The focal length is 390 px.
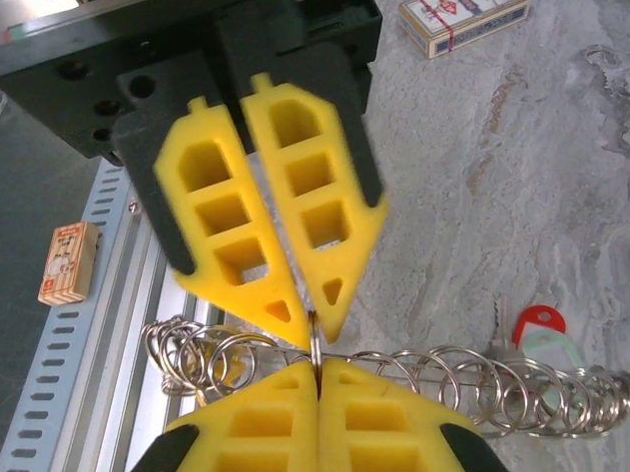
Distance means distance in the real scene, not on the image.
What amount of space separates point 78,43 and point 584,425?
0.233m

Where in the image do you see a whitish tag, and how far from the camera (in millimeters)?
[550,346], 199 millimeters

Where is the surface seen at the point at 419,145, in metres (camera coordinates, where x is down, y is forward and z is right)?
(-0.066, 0.284, 0.076)

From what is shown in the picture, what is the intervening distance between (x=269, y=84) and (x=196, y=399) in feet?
0.669

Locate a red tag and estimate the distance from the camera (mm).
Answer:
(538, 318), 208 mm

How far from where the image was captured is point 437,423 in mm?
63

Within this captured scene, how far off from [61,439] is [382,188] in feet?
0.864

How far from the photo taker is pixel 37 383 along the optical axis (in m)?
0.259

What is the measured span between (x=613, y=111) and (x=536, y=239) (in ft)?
0.381

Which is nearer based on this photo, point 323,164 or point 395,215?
point 323,164

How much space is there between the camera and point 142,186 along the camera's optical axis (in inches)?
3.46

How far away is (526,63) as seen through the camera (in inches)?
11.74

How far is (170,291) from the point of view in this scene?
0.272 m

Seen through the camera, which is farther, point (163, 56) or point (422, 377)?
point (422, 377)

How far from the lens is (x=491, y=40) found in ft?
1.041

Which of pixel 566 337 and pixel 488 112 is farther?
pixel 488 112

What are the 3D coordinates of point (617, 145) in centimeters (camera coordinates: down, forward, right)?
(-5.9, 25.0, 19.6)

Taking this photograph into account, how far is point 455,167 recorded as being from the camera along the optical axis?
0.268m

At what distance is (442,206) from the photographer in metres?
0.257
